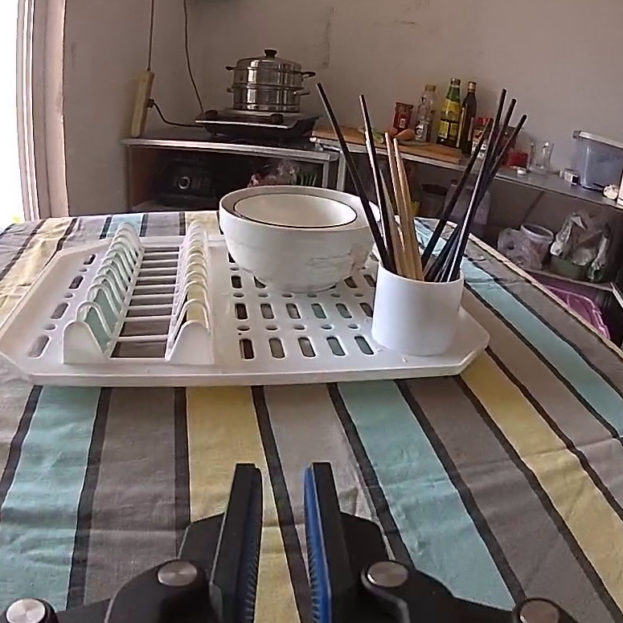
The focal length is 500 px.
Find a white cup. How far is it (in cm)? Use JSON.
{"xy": [416, 315], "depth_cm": 35.6}
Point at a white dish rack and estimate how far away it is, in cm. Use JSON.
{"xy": [125, 308], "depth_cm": 41.3}
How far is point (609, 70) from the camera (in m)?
1.279
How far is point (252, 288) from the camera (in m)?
0.469
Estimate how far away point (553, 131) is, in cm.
146.6
